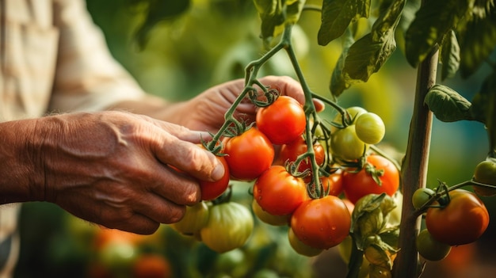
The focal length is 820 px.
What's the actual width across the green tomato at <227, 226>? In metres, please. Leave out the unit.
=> 0.05
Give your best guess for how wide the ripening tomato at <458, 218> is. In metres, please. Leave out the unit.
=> 0.06
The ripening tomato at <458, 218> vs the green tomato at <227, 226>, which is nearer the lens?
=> ripening tomato
